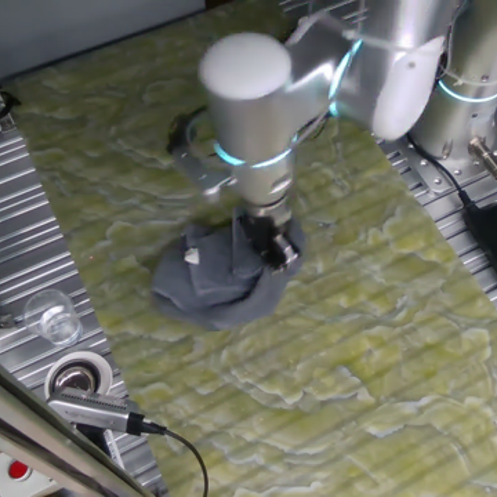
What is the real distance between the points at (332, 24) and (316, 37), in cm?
3.8
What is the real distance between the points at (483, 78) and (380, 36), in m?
0.42
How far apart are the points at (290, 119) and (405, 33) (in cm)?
15.6
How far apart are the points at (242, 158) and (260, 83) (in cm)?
11.7
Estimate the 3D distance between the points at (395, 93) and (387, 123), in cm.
3.5
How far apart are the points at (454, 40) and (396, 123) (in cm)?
38.7
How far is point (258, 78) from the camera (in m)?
0.64
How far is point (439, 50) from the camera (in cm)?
68.8
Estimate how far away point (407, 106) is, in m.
0.70
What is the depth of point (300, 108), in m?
0.72
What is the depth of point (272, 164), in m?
0.76
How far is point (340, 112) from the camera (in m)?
0.74
